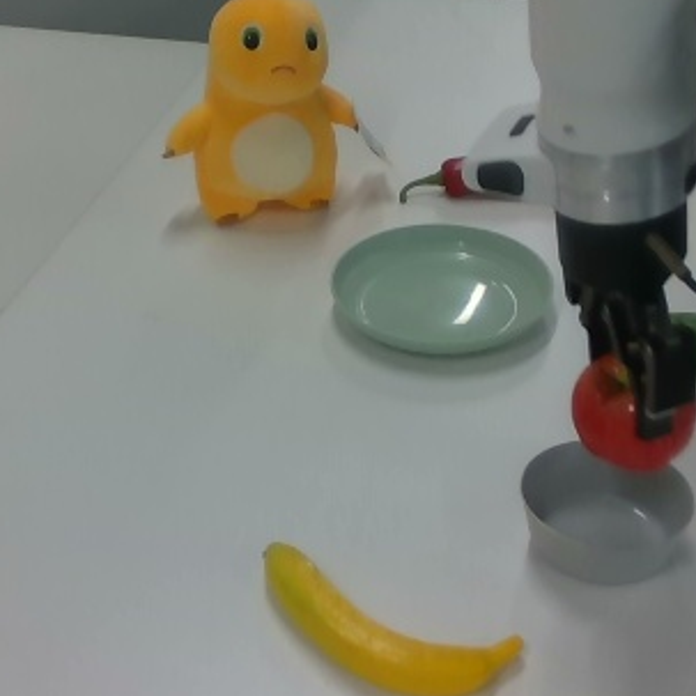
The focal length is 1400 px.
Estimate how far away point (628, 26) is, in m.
0.710
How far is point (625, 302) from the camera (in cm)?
84.5
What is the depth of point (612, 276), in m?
0.824
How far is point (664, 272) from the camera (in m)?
0.824
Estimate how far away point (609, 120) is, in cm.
75.0
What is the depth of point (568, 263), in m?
0.845
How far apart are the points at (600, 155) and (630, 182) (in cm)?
2.4
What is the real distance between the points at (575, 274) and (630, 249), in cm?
4.3
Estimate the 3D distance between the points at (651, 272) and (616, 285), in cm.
2.1
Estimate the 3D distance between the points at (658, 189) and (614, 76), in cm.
8.1
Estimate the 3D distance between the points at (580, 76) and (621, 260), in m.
0.129
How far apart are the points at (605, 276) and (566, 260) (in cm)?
2.9
